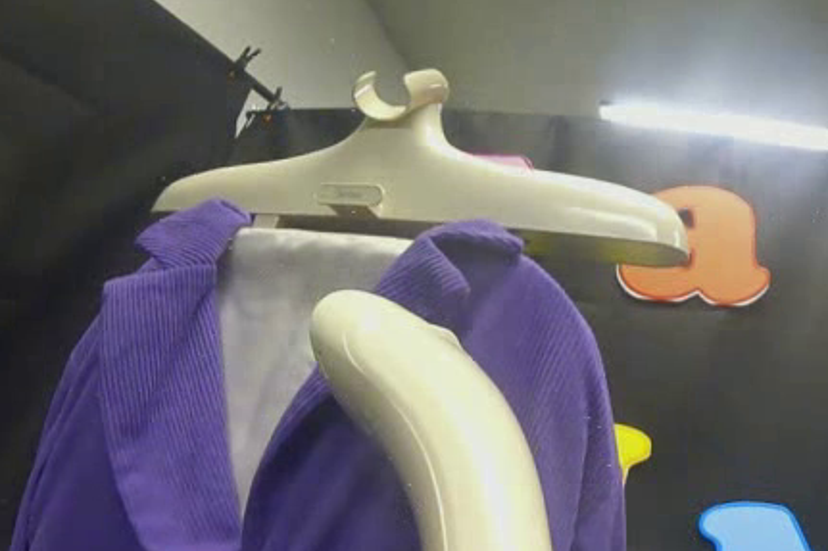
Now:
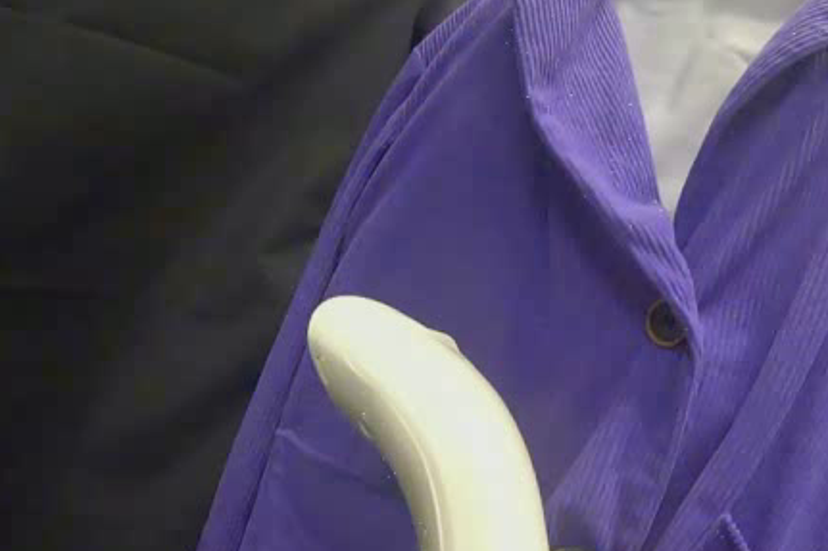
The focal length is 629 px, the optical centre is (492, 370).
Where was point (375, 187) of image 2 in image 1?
[40, 499]
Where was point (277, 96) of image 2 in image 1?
[46, 314]
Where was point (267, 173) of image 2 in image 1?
[42, 392]
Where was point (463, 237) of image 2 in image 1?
out of view
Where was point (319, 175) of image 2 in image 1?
hidden
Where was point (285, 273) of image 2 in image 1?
hidden
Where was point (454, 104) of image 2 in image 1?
[81, 430]
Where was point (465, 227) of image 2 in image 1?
[95, 549]
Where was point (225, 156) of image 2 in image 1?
[2, 377]
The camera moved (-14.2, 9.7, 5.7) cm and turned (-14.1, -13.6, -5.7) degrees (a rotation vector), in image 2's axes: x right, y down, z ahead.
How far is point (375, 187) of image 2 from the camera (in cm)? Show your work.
In image 1: (40, 499)
Lens distortion: too large to triangulate
Depth by eye ≈ 32.7 cm
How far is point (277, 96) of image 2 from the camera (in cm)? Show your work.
In image 1: (46, 314)
Lens distortion: too large to triangulate
Depth by eye ≈ 78.5 cm
